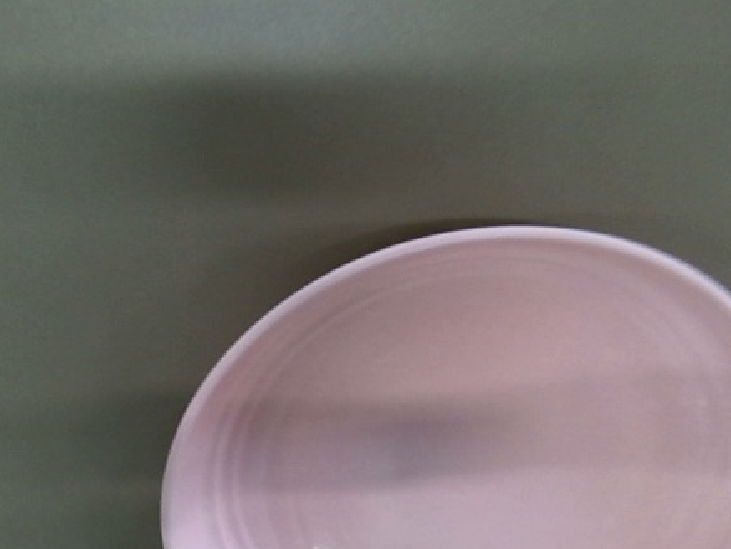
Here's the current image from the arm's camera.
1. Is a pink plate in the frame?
yes
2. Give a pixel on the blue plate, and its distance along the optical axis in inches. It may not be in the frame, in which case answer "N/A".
N/A
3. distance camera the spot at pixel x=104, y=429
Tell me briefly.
8.0 in from the camera.
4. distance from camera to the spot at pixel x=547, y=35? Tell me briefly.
About 6.9 in from the camera.
